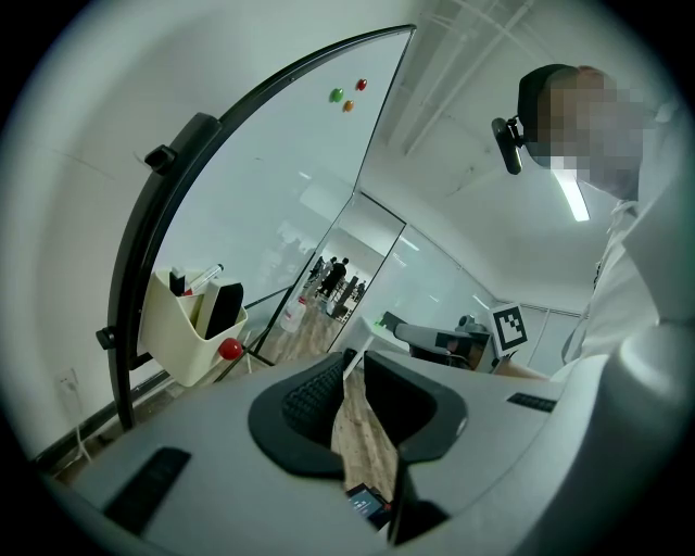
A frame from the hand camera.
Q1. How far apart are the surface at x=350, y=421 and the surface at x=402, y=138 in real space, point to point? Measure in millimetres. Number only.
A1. 3757

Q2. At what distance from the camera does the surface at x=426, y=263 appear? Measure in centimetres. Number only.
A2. 248.9

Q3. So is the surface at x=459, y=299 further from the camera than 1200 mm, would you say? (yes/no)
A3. Yes

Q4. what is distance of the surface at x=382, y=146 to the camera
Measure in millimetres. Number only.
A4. 2369

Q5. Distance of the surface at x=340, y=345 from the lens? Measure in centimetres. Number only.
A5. 237.3

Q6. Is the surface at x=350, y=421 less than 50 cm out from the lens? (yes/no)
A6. No

